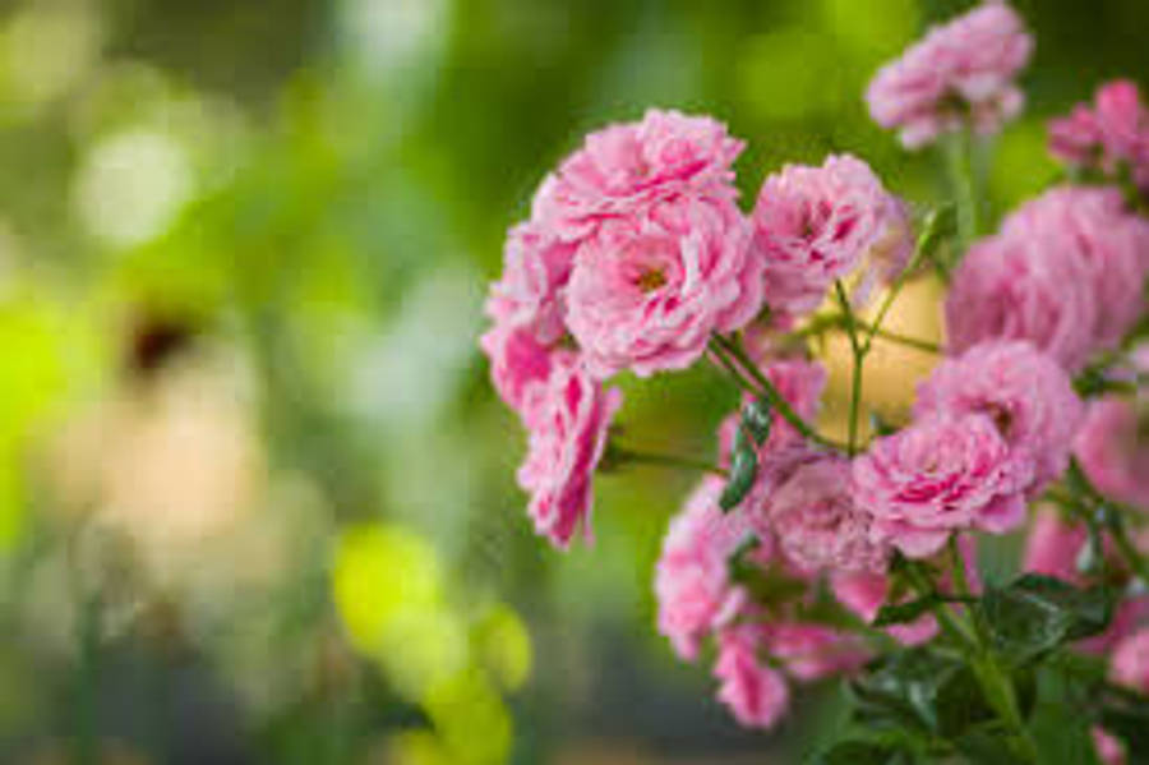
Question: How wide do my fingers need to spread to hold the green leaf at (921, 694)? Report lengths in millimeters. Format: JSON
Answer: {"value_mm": 18}

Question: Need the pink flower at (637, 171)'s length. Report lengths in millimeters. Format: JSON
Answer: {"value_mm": 42}

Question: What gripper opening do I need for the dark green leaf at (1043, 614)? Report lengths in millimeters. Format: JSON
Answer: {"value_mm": 16}

